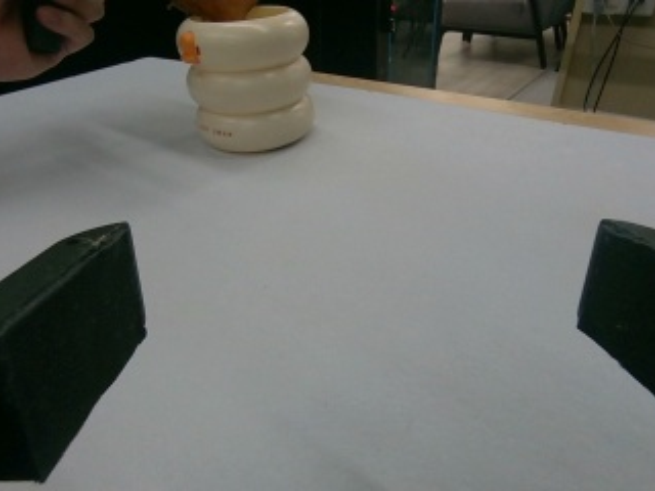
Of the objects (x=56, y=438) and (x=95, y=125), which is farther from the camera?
(x=95, y=125)

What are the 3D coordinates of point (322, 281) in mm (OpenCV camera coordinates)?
(-3, 19, 234)

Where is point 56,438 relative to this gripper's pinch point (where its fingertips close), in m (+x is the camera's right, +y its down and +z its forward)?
(-0.049, 0.022, -0.047)

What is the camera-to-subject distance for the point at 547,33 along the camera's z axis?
11.669ft

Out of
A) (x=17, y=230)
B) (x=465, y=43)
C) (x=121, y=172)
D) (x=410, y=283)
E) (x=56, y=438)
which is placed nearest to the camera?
(x=56, y=438)

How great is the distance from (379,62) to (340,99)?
1278mm

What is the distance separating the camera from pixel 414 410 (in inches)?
6.65

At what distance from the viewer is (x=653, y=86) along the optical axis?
4.114ft

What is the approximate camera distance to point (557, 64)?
10.372 ft

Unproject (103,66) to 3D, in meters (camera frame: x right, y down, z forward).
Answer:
(-0.475, -0.380, 0.939)

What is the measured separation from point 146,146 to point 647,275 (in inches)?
15.70

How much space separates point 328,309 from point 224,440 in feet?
0.254

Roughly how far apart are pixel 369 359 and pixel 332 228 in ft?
0.344

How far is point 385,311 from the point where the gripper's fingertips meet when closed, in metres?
0.106

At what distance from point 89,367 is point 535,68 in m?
3.624

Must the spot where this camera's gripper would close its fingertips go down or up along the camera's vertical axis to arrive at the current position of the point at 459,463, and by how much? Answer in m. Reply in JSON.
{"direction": "down", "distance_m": 0.068}

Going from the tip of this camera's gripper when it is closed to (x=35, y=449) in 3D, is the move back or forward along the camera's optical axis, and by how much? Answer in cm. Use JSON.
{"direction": "back", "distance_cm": 5.1}

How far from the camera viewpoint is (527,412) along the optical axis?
0.543 feet

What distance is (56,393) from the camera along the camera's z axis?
66mm

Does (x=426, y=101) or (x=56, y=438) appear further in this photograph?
(x=426, y=101)

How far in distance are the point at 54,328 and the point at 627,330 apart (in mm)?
95

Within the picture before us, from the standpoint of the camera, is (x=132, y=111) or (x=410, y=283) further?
(x=132, y=111)

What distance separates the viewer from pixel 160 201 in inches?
12.36

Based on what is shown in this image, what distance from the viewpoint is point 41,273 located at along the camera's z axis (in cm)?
6.9

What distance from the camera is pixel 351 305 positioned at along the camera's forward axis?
21.8 cm

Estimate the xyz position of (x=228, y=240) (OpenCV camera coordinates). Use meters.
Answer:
(-0.060, -0.003, 0.271)

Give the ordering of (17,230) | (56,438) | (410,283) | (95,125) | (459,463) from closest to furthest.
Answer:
1. (56,438)
2. (459,463)
3. (410,283)
4. (17,230)
5. (95,125)
